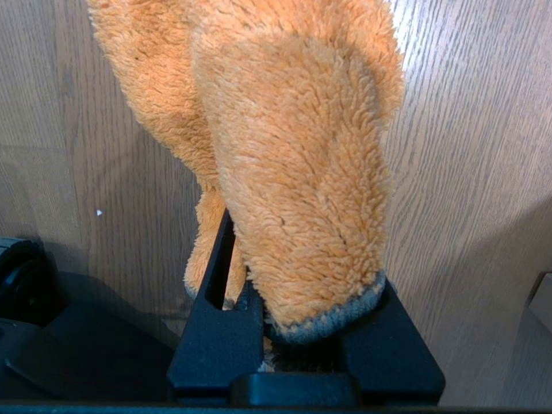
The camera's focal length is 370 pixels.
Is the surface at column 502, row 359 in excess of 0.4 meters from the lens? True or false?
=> True
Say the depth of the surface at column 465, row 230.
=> That's 48.9 centimeters.
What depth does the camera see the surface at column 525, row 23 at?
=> Estimated at 39.2 centimeters.
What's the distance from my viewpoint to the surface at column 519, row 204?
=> 47.7 centimeters, roughly.
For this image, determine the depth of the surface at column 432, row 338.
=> 56.4 centimeters, roughly.
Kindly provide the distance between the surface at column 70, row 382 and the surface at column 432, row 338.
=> That's roughly 48.8 centimeters.
